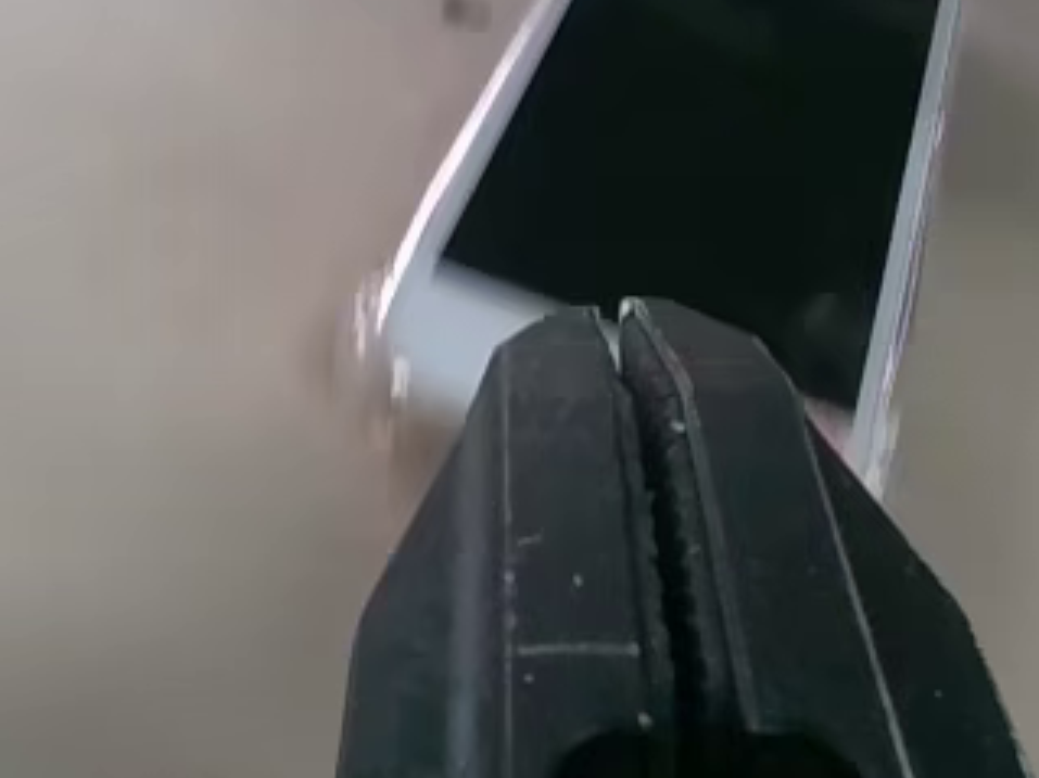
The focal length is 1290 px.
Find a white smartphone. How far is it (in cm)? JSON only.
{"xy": [793, 1], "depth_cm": 18.8}
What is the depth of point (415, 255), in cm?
15.0
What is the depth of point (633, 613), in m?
0.063
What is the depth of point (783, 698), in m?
0.058
